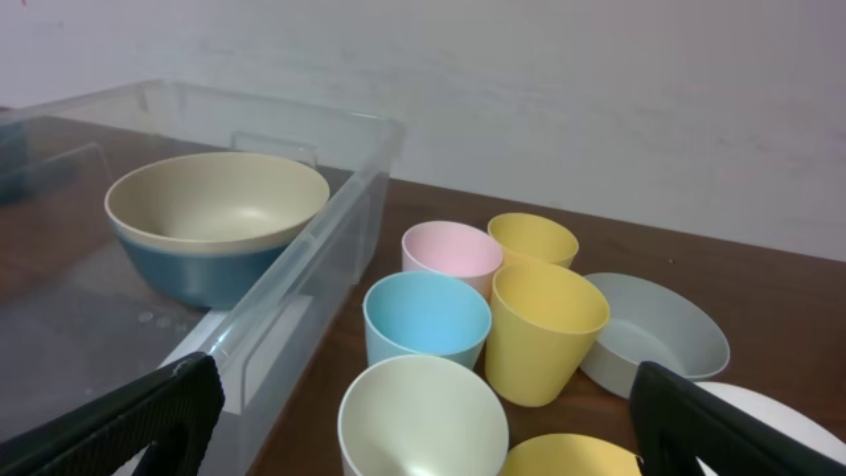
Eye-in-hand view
In an upside-down mirrored copy of this picture, flipped only top to bottom, which half holds the part of the container at (83, 312): left or right?
Answer:
Left.
Would turning the camera right swing it toward or away from the yellow bowl at (557, 455)?
Answer:
Toward.
